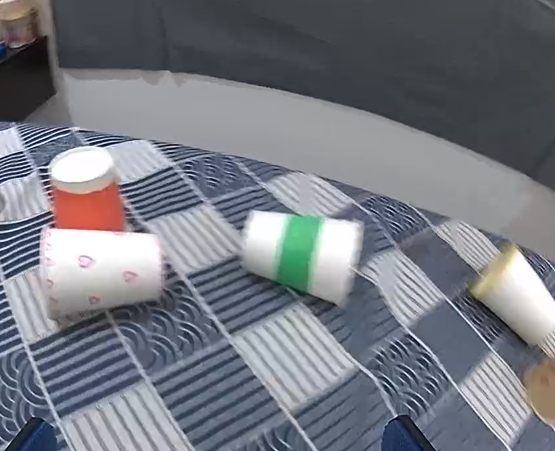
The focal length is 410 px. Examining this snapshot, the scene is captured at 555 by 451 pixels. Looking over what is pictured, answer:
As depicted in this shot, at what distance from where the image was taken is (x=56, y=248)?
0.255 m

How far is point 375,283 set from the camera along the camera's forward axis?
0.382 m

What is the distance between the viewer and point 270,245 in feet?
1.070

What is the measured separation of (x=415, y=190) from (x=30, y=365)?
2.227ft

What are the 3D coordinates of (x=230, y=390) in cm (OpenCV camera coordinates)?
(-3.3, 11.9, 27.5)

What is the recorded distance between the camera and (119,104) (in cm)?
72.0

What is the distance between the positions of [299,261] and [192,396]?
5.23 inches

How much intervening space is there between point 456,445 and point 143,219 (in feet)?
1.164

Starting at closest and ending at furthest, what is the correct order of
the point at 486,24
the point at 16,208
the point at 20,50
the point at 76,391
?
the point at 76,391 < the point at 16,208 < the point at 486,24 < the point at 20,50

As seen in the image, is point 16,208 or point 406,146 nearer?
point 16,208

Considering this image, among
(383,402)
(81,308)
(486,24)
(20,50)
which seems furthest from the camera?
(20,50)

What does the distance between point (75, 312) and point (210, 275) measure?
122 millimetres

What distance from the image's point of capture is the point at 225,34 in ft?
1.981

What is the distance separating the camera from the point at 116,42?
63.1cm

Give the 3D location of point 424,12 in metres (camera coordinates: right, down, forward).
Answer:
(0.228, -0.327, 0.521)

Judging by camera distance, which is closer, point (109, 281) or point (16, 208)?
point (109, 281)

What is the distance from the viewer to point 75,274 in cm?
25.7

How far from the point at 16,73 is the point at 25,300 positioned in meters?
0.510

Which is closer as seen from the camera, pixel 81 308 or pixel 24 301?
pixel 81 308

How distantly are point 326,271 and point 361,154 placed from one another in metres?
0.444

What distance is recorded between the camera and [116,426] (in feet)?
0.772

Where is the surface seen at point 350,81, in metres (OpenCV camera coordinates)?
(0.123, -0.236, 0.626)

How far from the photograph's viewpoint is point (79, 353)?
0.270 metres
